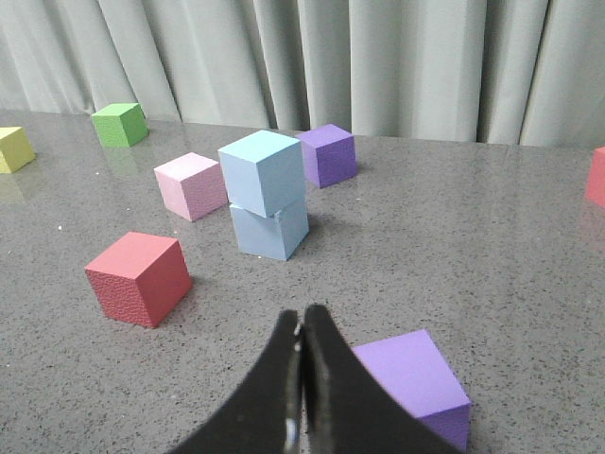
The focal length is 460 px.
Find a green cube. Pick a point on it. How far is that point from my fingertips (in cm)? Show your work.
Where the fingertips would meet: pixel (311, 344), depth ≈ 11.7 cm
Green cube: pixel (120, 127), depth ≈ 81.9 cm
Forward = object depth - fingertip depth = 81.9 - 11.7 = 70.2 cm
Right of the fingertips ≈ -31.6 cm
Down from the fingertips ≈ -18.7 cm
Straight-line distance = sqrt(forward^2 + right^2 + down^2) = sqrt(70.2^2 + (-31.6)^2 + (-18.7)^2) = 79.2 cm
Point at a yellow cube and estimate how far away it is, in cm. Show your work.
Pixel: (15, 148)
Opposite edges: (17, 127), (17, 169)
Size in pixels = 169 - 127 = 42 px
Actual size ≈ 7.3 cm
Depth = focal length * actual size / size in pixels = 460 * 7.3 / 42 = 80.0 cm
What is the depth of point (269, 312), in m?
0.435
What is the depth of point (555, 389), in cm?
33.5
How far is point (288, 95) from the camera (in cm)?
81.4
